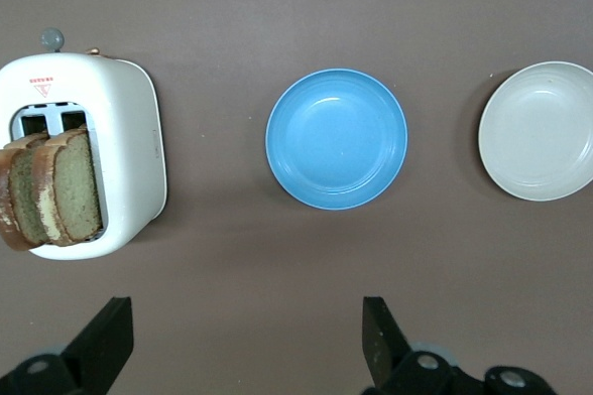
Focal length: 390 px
Prompt: the move, not forward, that aims the claw at the blue plate located at [336, 132], in cm?
Response: 10cm to the right, 6cm up.

Prompt: Relative to my gripper, is the bread slice located at [9, 177] on the left or the right?
Response: Left.

Prompt: How far above or below the gripper's pointing line does the bread slice located at [9, 177] sit in the in-hand camera, in cm?
Response: 3cm up.

Prompt: How far is the bread slice located at [9, 177] in front of your fingers, counting only the direction they point, in cm?
Response: 18cm.

